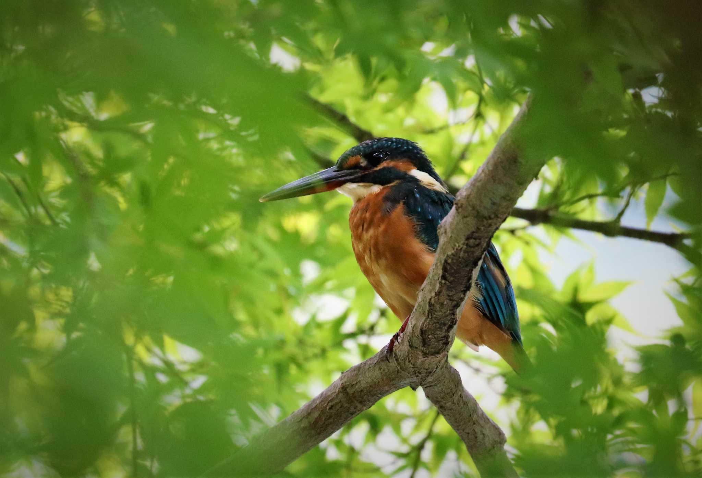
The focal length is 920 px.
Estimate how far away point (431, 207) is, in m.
0.40
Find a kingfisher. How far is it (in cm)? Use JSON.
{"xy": [411, 238], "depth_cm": 39.3}
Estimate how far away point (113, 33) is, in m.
0.21
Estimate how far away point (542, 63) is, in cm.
21.1
